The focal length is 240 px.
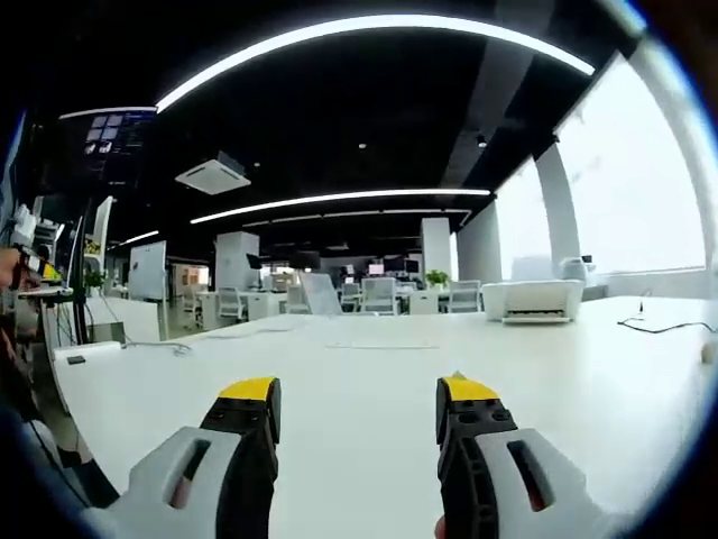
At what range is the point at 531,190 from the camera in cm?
269.6

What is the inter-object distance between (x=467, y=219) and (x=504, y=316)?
5510 mm

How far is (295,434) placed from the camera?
205 millimetres

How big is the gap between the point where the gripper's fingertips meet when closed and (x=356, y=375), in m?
0.299

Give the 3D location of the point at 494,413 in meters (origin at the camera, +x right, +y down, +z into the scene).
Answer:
(0.050, 0.052, 0.065)

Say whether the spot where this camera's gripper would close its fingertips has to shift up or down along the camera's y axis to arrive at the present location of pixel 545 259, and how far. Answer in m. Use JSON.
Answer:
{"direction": "up", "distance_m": 0.119}

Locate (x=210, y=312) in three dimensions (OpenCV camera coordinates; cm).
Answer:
(-267.2, 71.8, 363.8)

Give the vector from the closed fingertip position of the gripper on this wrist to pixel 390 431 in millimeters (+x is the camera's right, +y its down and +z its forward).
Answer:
(24, 117, 85)

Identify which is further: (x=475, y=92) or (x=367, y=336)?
(x=475, y=92)

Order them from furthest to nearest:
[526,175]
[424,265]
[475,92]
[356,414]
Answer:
[424,265] > [526,175] > [475,92] > [356,414]

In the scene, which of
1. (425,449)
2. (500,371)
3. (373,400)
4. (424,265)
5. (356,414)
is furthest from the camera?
(424,265)

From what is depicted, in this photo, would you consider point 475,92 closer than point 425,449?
No

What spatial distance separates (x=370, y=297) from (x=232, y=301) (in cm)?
230.5

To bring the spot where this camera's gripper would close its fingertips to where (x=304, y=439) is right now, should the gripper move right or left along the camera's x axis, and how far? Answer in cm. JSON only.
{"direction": "left", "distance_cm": 6.7}

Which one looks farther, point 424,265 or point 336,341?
point 424,265

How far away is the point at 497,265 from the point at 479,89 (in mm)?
3474

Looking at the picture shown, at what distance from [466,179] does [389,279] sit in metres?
2.397

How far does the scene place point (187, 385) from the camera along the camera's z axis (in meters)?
0.275

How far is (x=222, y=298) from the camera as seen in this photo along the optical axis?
3594 mm

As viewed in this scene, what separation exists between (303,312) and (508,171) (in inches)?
165.91

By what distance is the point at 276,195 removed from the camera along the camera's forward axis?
424.6 centimetres

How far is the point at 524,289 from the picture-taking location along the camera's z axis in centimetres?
72.1

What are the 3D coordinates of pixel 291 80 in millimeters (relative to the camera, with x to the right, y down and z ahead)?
(-632, -1818, 1612)

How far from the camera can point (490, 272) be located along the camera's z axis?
14.640 feet

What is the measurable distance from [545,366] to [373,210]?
5316mm

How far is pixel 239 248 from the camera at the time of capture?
560.7 cm

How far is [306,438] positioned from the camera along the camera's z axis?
19.8 cm
